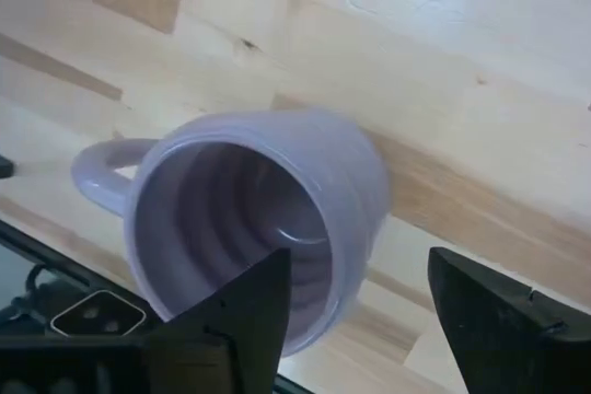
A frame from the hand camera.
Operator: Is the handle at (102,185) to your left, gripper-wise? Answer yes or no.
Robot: yes
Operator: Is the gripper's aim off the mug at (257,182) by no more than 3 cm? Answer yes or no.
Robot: no
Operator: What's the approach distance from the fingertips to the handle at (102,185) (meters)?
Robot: 0.029 m
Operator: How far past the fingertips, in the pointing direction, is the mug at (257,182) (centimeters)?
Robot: 9.2 cm
